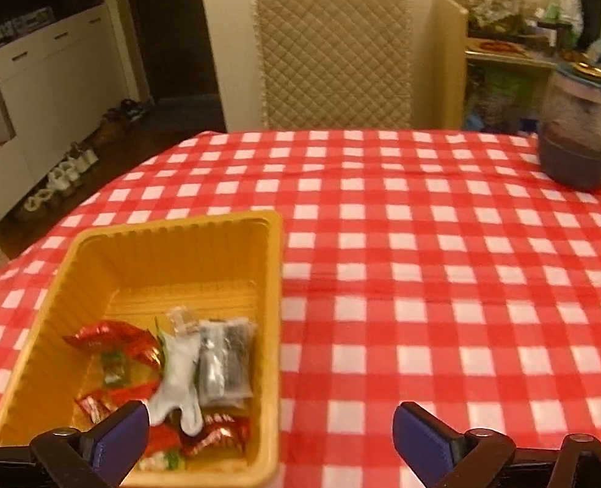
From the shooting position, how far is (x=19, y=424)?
10.81 inches

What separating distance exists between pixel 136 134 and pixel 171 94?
0.589 m

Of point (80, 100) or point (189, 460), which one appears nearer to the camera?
point (189, 460)

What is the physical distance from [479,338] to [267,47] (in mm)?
1048

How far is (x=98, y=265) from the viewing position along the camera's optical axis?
43.6cm

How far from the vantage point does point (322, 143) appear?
0.689 metres

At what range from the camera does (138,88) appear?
308.6 centimetres

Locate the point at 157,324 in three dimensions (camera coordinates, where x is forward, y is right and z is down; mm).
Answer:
(414, -135, 75)

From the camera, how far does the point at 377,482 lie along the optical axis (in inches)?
10.98

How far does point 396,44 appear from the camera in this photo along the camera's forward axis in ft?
3.756

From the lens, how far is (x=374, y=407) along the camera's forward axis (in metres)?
0.329

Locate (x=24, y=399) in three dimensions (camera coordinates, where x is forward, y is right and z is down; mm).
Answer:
(287, -211, 114)

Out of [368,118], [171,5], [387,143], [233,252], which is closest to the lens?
[233,252]

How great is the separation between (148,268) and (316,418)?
233mm

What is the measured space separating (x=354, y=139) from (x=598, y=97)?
0.374m

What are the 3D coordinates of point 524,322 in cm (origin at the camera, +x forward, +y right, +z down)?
(38.0, 20.8, 6.7)

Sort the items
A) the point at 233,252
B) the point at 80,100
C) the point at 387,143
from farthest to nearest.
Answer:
the point at 80,100 > the point at 387,143 > the point at 233,252

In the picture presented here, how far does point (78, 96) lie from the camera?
8.188 ft

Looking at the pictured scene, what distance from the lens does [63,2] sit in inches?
92.75

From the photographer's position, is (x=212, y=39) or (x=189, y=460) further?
(x=212, y=39)

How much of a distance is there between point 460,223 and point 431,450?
444 millimetres

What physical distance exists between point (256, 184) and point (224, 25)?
1031mm

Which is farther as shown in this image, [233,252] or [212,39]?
[212,39]
